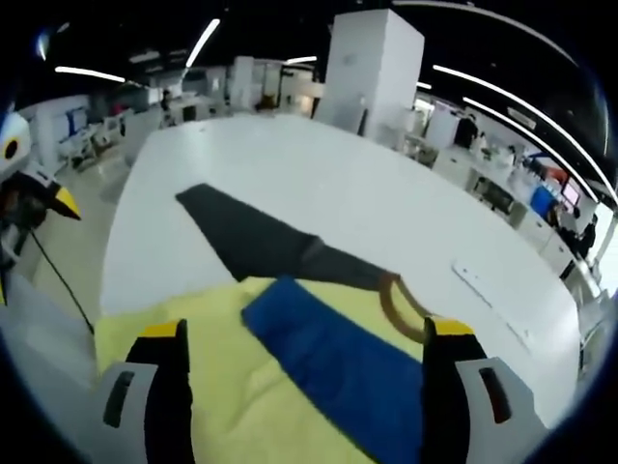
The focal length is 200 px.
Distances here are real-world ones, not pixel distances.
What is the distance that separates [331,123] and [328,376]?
10.250 feet

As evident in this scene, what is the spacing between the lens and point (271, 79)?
4914mm

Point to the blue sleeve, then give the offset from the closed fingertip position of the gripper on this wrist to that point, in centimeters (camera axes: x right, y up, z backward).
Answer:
[328, 357], offset (1.3, -8.1, -6.4)

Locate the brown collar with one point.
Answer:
[398,302]

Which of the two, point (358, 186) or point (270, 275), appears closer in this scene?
point (270, 275)

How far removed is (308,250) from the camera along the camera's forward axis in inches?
12.65

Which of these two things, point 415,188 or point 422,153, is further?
point 422,153

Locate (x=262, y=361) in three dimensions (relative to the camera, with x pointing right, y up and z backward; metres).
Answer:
(-0.046, -0.136, -0.182)

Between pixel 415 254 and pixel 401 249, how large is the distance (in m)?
0.031

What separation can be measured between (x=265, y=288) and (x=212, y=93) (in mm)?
6179

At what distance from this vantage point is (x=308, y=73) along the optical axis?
16.383 feet

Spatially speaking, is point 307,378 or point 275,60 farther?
point 275,60

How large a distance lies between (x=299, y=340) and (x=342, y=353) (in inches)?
1.96

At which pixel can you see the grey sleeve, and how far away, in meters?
(241, 237), 0.329 meters

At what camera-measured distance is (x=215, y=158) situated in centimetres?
60.4

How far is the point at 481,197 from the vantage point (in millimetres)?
2188

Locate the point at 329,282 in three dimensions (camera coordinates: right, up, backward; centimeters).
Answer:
(3.3, -7.1, -27.8)

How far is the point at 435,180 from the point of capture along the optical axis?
2.368 ft

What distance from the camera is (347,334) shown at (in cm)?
21.6

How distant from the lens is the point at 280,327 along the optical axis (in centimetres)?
21.6
